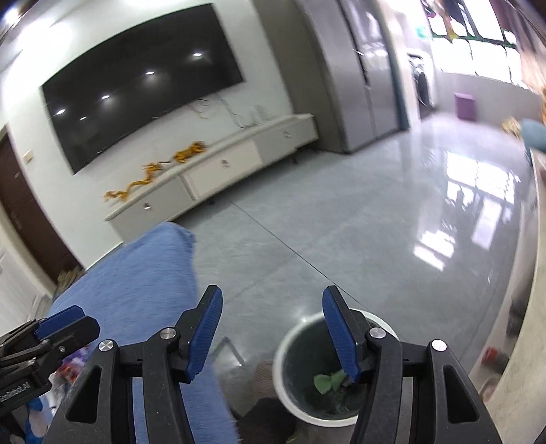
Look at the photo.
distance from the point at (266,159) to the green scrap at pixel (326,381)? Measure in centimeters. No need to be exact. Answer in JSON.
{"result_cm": 158}
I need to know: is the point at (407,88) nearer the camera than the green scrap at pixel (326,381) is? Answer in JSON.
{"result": false}
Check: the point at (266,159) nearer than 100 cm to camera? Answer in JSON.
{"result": false}
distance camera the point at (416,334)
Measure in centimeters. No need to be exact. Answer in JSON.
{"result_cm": 52}
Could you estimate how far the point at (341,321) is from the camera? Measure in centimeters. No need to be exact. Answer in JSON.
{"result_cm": 9}
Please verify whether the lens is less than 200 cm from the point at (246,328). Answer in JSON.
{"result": true}
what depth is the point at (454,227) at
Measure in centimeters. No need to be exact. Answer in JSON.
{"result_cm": 79}
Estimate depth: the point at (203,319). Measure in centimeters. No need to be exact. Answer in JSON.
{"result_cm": 9}
